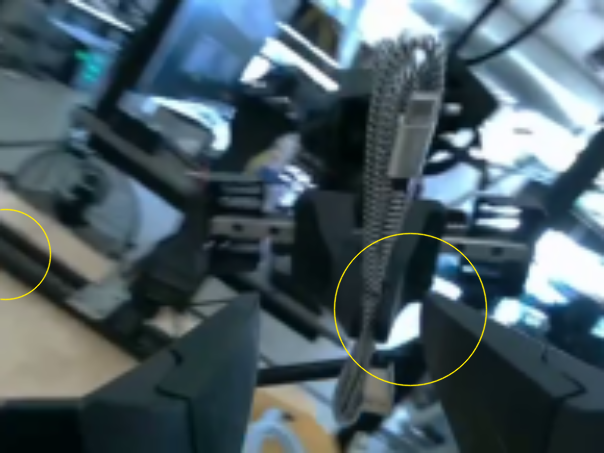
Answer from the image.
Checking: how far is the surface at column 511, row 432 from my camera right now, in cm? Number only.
6.9
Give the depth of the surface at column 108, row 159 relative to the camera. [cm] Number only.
94.4
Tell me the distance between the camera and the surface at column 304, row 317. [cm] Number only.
95.3
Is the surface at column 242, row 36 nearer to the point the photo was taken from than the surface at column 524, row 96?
Yes.
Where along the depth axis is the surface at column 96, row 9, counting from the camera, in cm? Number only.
358.6
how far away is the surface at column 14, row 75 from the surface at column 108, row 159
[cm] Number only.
367.2
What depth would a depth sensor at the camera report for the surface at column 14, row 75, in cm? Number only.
372.4
